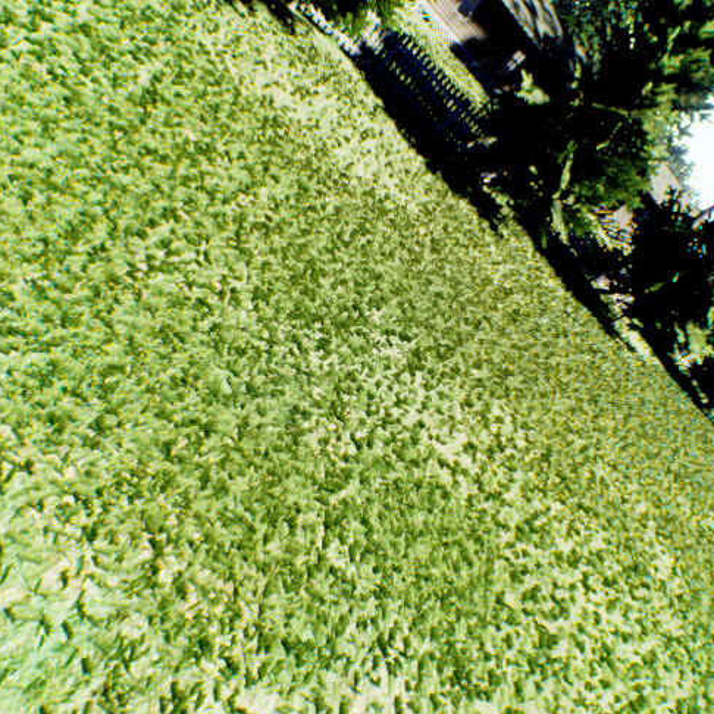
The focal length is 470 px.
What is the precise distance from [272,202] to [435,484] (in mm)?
3684

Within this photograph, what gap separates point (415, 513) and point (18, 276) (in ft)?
11.7

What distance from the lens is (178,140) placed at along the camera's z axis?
494cm

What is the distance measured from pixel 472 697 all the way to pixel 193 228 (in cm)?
457

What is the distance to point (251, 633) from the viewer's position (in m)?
2.92

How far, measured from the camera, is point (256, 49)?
7675 millimetres

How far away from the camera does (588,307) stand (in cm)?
1527

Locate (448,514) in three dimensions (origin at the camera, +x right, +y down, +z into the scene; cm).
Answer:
(91, 155, 467)

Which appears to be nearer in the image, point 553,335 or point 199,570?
point 199,570

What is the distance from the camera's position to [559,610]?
507 centimetres

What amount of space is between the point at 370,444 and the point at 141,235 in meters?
2.70

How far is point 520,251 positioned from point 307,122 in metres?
7.76

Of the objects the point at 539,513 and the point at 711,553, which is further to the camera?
the point at 711,553

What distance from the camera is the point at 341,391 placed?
457 cm

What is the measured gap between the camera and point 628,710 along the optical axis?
503 centimetres

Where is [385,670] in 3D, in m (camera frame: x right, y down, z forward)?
(0.21, 2.20, 3.39)

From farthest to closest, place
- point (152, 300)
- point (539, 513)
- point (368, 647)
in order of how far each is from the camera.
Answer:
point (539, 513) > point (152, 300) > point (368, 647)

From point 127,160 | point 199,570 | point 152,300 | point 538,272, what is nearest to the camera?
point 199,570

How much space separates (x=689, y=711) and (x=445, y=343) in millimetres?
5450

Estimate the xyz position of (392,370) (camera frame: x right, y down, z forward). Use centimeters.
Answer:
(43, 15, 548)

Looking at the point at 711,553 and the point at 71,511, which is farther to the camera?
the point at 711,553

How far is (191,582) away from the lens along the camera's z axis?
112 inches

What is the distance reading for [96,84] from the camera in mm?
4589
